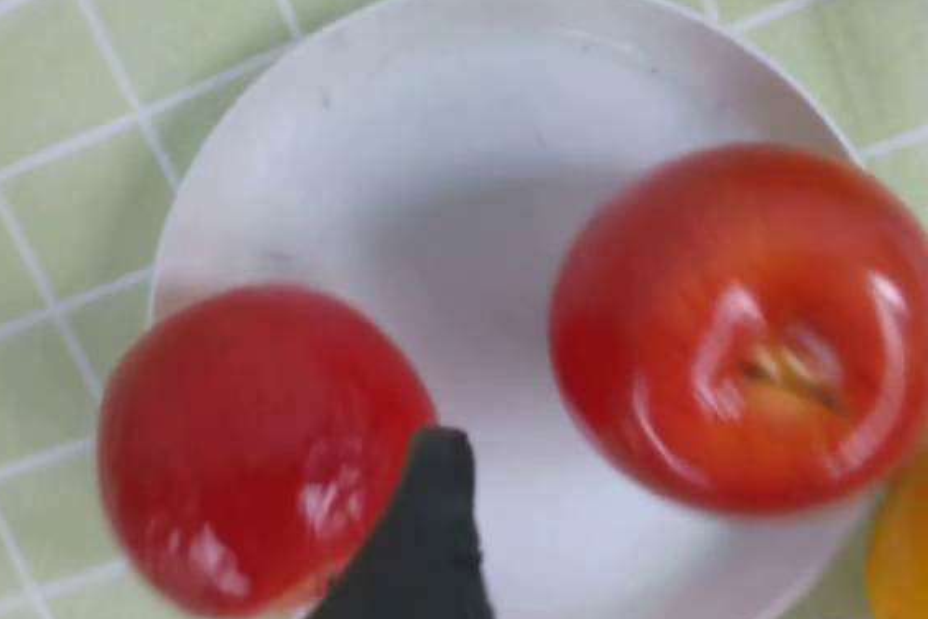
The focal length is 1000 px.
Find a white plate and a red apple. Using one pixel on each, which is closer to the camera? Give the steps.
White plate: at (413, 167), depth ≈ 26.3 cm
Red apple: at (739, 307), depth ≈ 18.6 cm
Comparison: 18.6 < 26.3
Closer to the camera: red apple
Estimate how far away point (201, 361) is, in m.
0.21
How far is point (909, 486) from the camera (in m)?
0.24
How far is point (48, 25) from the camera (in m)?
0.27
